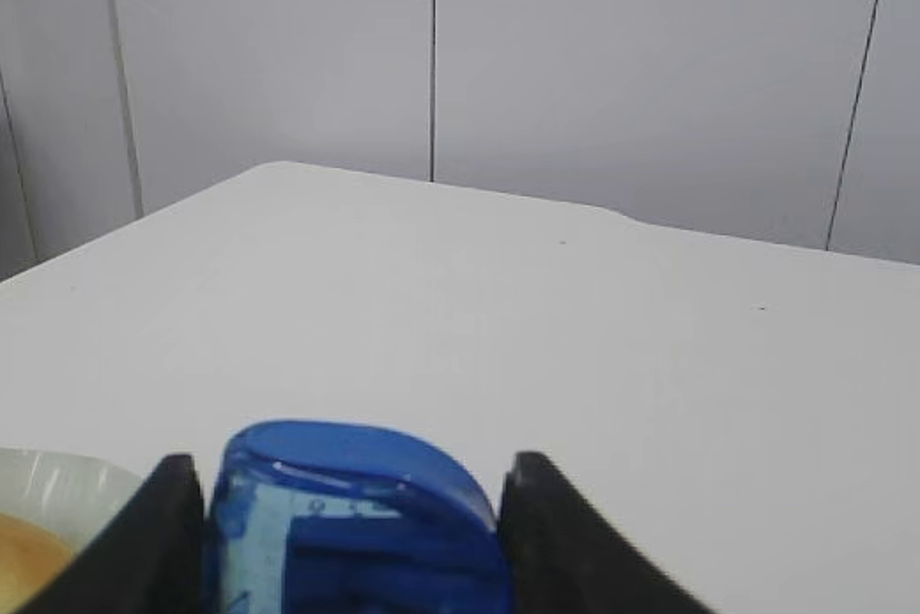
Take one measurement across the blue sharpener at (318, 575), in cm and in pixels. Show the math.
True span ≈ 3.6 cm
Edges: (206, 575), (508, 575)
Span in the image = 508 − 206 = 302 px
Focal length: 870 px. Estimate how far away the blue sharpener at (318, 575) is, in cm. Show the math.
Depth = focal length × true span ÷ span in the image = 870 × 3.6 ÷ 302 = 10.4 cm
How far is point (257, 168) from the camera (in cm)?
102.3
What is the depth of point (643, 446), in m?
0.493
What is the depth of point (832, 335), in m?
0.591
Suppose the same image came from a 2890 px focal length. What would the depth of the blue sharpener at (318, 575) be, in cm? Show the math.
Depth = focal length × true span ÷ span in the image = 2890 × 3.6 ÷ 302 = 34.5 cm
